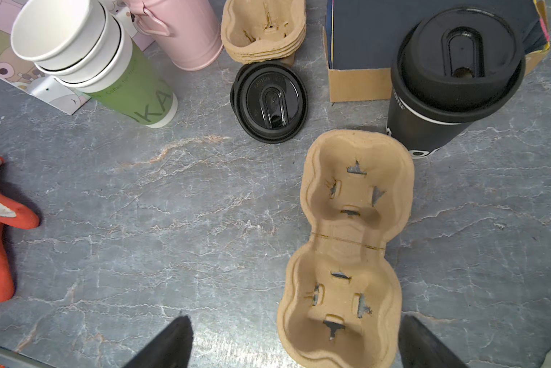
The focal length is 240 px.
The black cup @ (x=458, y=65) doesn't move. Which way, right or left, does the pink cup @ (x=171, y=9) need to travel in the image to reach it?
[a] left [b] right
b
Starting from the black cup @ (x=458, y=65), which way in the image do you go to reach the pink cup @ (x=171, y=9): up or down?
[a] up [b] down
a
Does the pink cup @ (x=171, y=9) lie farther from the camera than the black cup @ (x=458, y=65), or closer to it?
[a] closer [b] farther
b
